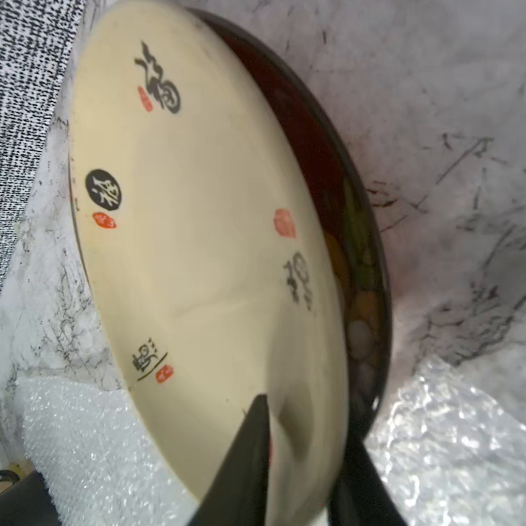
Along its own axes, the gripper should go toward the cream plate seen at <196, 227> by 39 millimetres left and 33 millimetres up.
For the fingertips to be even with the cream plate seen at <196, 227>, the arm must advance 47 millimetres.
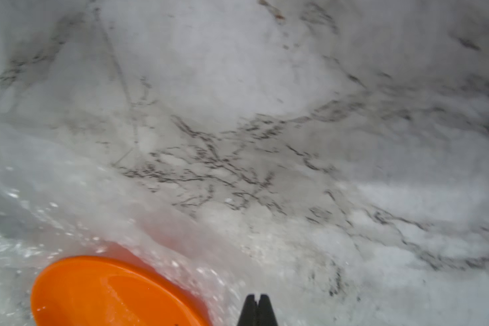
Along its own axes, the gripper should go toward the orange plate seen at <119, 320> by 125 millimetres left and 104 millimetres down.
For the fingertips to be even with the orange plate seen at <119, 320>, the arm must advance 64 millimetres.
